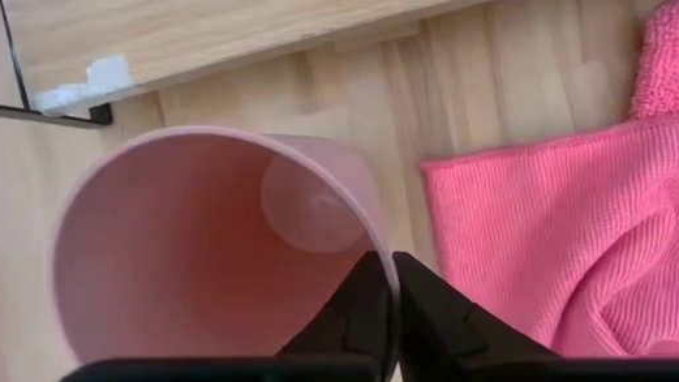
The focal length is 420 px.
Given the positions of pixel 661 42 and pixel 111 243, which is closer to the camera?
pixel 111 243

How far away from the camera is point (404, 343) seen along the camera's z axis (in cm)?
8.8

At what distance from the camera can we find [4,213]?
238 millimetres

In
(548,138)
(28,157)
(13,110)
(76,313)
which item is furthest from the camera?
(28,157)

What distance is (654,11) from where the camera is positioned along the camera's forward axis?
17.6 centimetres

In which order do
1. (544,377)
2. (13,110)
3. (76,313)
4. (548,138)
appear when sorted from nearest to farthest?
(544,377), (76,313), (13,110), (548,138)

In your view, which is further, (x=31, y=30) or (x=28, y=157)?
(x=28, y=157)

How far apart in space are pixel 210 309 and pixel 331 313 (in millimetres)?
75

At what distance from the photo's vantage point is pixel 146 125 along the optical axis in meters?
0.224

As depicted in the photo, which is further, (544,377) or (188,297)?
(188,297)

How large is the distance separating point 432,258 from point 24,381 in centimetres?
23.8

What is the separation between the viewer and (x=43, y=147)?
23.3 centimetres

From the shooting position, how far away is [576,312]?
6.84 inches

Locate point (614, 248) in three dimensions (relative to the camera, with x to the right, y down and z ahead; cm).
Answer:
(11.7, 2.4, 17.4)

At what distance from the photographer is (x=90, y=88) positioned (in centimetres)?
17.7

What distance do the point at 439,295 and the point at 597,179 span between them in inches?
5.44

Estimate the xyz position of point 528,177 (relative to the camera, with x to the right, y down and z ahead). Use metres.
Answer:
(0.086, -0.006, 0.188)

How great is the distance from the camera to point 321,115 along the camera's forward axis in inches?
8.27

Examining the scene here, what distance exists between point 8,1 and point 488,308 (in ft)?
0.813

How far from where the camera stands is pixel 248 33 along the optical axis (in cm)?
16.7

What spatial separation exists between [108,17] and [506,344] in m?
0.189

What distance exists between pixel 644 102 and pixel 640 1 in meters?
0.048

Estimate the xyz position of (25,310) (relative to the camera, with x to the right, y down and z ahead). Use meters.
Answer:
(-0.175, 0.067, 0.239)
